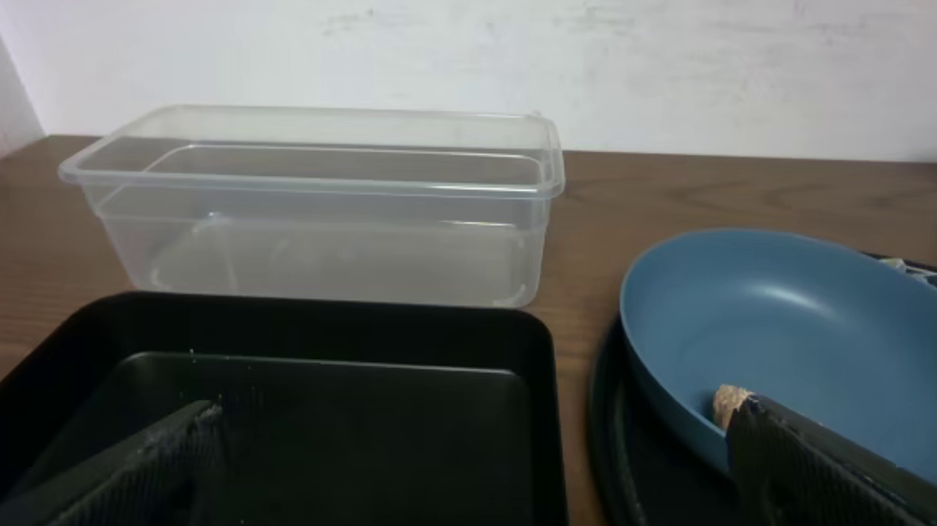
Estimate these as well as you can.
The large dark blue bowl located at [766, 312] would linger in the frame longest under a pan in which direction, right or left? right
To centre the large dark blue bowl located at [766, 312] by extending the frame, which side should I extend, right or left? right
